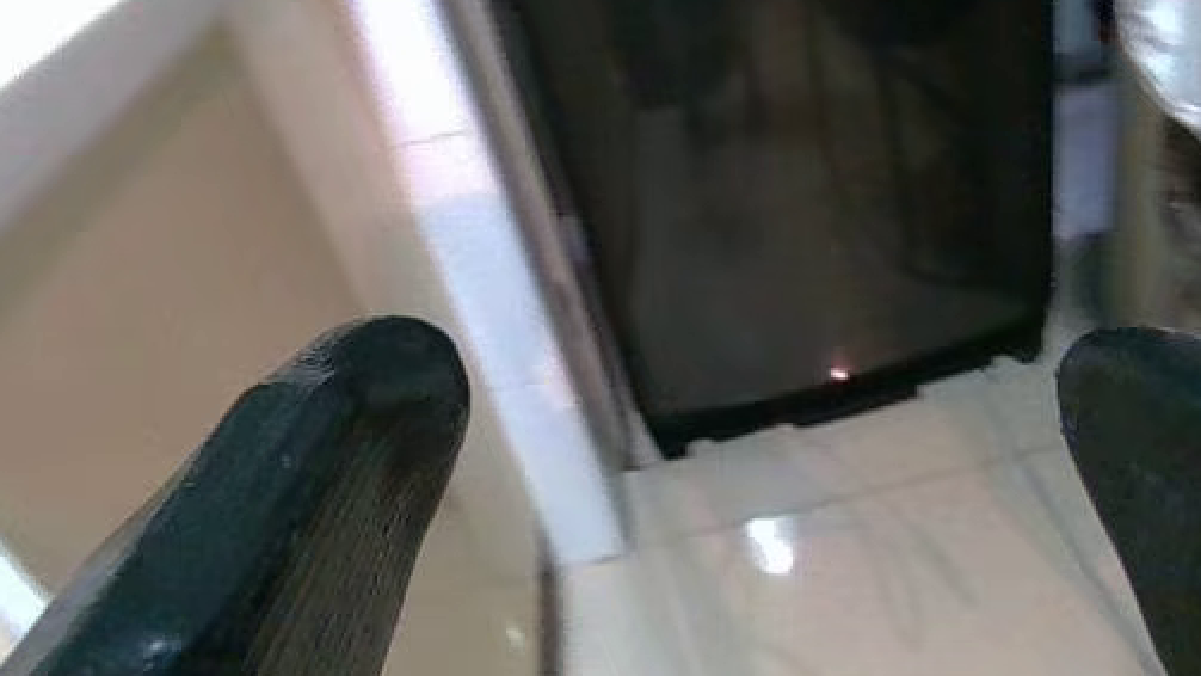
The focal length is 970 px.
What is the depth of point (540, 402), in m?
0.97
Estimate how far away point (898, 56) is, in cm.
102.9
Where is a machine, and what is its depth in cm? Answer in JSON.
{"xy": [798, 77], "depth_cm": 102.5}
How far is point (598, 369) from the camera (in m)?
1.08
